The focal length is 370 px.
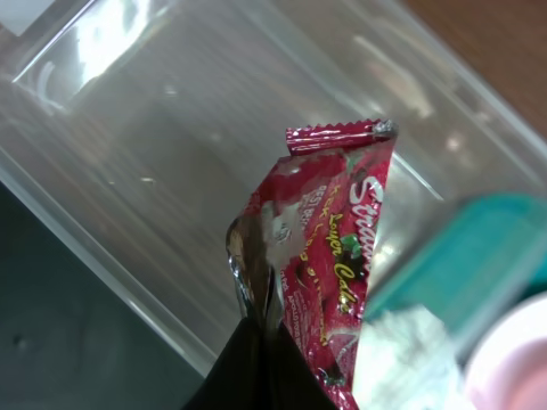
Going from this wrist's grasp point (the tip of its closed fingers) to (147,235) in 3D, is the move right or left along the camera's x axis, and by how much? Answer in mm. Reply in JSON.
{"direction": "left", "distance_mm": 87}

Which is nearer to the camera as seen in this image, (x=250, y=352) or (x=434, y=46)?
(x=250, y=352)

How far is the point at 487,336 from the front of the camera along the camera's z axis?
0.835ft

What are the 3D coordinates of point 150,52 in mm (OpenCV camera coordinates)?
(-91, -113, 273)

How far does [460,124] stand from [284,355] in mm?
270

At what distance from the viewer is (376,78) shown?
11.20 inches

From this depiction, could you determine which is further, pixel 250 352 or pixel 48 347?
pixel 48 347

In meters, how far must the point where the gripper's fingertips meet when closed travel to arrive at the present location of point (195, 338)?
0.186

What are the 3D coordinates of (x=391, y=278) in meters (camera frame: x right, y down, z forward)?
(0.083, 0.052, 0.263)

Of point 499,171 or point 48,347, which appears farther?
point 499,171

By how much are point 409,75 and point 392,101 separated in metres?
0.026

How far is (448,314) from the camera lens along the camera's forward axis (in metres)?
0.266

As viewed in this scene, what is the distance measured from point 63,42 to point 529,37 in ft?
1.167

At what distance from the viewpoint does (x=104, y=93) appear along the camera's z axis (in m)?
0.269

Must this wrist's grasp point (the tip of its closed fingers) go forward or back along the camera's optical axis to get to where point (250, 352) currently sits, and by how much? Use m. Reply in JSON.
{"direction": "back", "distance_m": 0.022}

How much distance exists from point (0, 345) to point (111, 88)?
0.202 meters

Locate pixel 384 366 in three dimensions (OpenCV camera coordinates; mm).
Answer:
(74, 107, 247)

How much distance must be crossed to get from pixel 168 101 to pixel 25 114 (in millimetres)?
104

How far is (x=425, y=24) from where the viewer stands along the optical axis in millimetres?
290

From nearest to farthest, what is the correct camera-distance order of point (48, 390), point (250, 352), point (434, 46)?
point (250, 352) → point (48, 390) → point (434, 46)

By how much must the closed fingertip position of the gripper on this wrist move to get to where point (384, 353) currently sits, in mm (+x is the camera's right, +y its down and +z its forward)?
(77, 65, 151)

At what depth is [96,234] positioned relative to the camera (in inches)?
10.34

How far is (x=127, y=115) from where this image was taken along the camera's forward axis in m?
0.269

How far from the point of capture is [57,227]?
0.262 metres

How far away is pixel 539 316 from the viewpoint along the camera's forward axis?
26.2 cm

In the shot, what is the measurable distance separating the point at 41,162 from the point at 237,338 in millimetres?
252

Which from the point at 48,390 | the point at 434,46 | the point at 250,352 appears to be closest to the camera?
the point at 250,352
